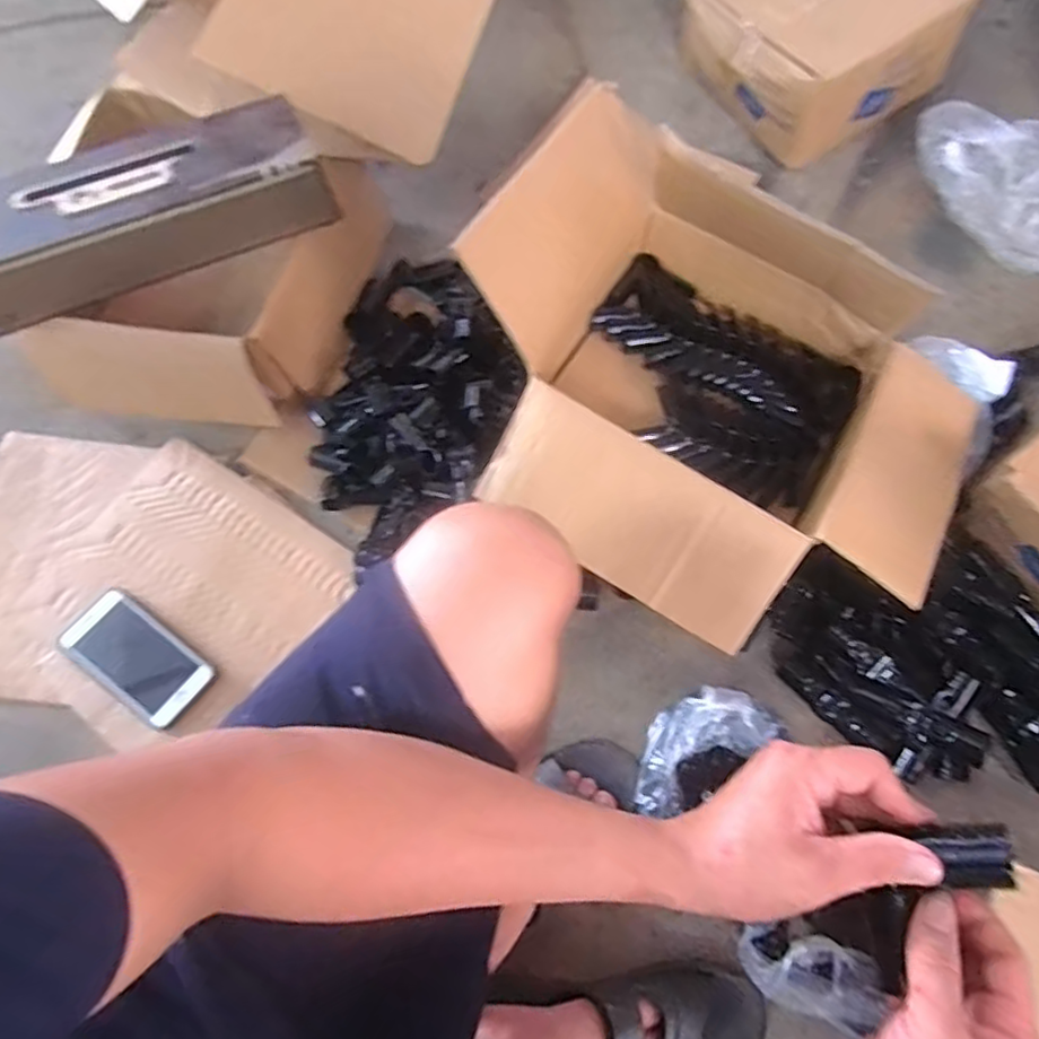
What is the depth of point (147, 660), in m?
0.722
